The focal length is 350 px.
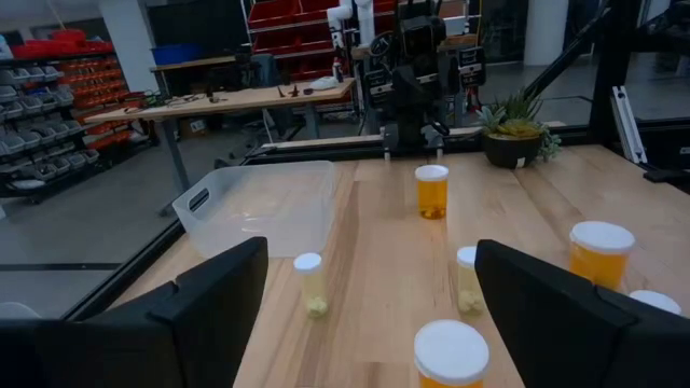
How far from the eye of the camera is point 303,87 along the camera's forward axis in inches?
98.36

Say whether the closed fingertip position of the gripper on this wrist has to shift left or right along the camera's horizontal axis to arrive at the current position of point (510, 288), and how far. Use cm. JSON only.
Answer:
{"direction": "right", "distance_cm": 3.2}

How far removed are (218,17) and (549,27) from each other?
3946 millimetres

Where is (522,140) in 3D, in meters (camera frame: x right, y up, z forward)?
(0.291, 0.095, 0.578)

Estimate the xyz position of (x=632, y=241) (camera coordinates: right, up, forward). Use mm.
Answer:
(240, -37, 290)

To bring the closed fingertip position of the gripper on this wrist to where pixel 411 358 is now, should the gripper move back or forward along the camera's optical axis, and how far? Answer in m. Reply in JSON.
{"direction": "forward", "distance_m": 0.182}

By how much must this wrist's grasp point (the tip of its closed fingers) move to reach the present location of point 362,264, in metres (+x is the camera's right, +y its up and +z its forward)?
(0.008, -0.061, 0.305)

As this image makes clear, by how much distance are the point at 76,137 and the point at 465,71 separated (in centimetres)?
465.8

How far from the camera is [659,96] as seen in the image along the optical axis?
11.276ft

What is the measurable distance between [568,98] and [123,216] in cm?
429.7

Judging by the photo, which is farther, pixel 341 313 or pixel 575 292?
pixel 341 313

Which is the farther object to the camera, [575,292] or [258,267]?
[258,267]

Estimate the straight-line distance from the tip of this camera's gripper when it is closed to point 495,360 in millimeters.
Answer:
233

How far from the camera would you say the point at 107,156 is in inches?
166.38

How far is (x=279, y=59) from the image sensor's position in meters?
3.551

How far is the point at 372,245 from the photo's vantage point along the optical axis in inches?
17.65

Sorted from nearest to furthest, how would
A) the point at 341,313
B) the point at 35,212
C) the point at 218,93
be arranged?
the point at 341,313 → the point at 218,93 → the point at 35,212

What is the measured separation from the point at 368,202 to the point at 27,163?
436.2cm

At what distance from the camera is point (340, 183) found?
25.18 inches

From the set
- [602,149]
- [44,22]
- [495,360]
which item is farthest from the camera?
[44,22]

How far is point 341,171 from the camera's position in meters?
0.696

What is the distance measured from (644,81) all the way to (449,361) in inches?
208.99

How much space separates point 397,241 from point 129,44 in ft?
15.494

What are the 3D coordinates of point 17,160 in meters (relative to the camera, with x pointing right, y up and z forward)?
(-3.245, 0.369, 3.403)

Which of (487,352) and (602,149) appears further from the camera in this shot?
(602,149)

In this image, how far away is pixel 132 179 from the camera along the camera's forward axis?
3759 mm

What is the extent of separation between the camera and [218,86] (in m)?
3.119
